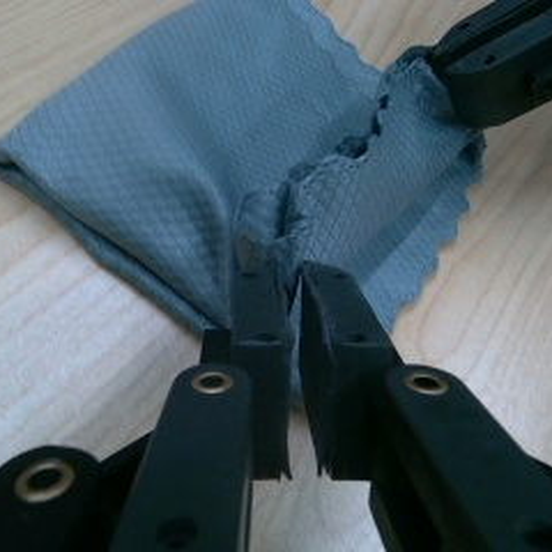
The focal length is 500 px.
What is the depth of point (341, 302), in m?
0.09
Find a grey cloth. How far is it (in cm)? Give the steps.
Pixel: (231, 148)
Opposite edges: (127, 43), (418, 291)
Size in the image = √((418 − 127)² + (291 − 43)²) = 382 px
Physical size ≈ 10.6 cm
Depth = focal length × physical size / size in the image = 500 × 10.6 / 382 = 13.9 cm
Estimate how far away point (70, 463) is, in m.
0.06
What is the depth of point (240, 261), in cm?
11.3
